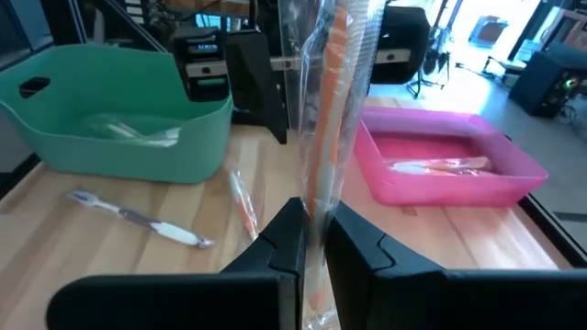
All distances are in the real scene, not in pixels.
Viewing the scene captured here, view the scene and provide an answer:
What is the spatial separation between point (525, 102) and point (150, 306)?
3.666 metres

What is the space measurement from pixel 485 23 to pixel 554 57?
1153 mm

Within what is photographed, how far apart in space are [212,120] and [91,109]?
10.88 inches

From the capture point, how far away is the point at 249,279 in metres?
0.035

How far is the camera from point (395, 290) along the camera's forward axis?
0.167 ft

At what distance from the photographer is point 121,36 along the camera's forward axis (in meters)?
0.459

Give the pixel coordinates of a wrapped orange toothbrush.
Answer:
(332, 109)

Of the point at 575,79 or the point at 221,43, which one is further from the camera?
the point at 575,79

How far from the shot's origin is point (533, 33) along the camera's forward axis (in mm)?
3272

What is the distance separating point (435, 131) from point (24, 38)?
3505mm

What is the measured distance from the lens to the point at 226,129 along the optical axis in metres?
0.399

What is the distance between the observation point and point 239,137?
0.522m

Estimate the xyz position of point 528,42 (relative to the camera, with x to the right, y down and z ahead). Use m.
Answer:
(2.649, -1.376, 3.331)

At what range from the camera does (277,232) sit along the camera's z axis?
77 millimetres

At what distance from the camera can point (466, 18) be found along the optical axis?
356.2 cm

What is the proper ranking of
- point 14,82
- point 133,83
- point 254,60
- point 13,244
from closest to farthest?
point 254,60, point 13,244, point 14,82, point 133,83

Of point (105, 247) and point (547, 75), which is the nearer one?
point (105, 247)

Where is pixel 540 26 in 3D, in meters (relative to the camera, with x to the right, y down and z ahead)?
(2.670, -1.498, 3.196)
